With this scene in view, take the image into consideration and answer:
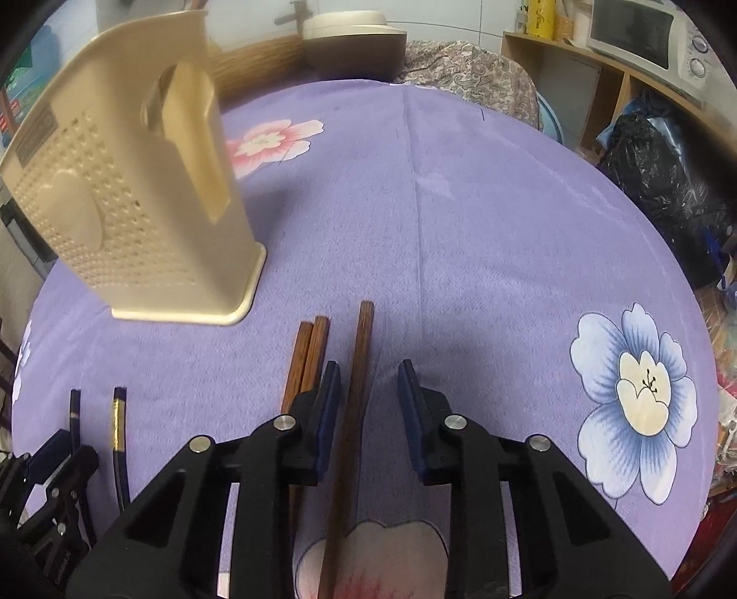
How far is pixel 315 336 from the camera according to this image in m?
0.135

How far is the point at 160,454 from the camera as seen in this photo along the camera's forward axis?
10.1 cm

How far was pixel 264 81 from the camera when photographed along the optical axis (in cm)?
51.4

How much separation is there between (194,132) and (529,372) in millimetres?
189

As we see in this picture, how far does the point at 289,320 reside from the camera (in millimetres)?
146

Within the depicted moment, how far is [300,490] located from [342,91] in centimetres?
49.4

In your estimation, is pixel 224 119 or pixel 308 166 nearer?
pixel 308 166

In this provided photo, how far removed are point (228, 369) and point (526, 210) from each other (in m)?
0.233

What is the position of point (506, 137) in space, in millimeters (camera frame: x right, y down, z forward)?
(167, -195, 274)

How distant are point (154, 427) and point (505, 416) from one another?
0.181m

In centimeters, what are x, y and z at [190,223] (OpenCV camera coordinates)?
(-7.4, -3.1, 9.7)

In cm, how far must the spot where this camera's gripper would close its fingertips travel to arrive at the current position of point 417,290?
5.4

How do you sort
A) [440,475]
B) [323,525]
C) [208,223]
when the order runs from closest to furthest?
[440,475] < [323,525] < [208,223]

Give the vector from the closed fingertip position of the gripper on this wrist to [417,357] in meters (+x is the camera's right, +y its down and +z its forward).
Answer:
(0.022, -0.008, 0.003)

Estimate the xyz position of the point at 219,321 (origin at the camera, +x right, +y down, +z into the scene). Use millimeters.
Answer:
(-84, 13, 144)

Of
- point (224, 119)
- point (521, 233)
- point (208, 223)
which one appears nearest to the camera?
point (208, 223)

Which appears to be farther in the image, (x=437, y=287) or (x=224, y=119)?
(x=224, y=119)

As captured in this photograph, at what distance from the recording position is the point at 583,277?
154mm

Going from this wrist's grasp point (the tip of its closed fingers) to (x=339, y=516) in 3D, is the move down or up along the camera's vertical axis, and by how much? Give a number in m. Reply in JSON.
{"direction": "down", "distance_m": 0.053}

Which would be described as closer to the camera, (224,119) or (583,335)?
(583,335)

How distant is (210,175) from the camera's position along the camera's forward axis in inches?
4.09

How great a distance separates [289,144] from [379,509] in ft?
1.076

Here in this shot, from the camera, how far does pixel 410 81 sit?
20.32 inches

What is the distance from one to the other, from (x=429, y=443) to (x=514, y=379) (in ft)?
0.249

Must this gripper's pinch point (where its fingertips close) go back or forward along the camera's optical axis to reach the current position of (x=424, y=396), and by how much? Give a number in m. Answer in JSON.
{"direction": "back", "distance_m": 0.038}

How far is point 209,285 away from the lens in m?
0.124

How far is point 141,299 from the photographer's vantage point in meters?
0.133
